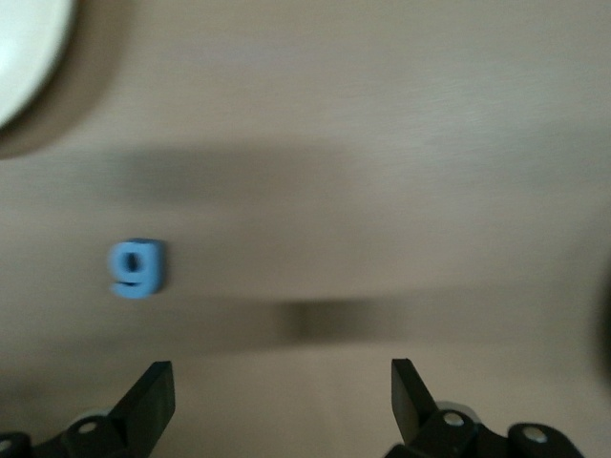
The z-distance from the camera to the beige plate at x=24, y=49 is 17.9 cm.
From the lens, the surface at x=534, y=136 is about 19.1 cm away.
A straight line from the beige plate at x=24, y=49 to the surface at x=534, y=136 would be 25.9 cm long.
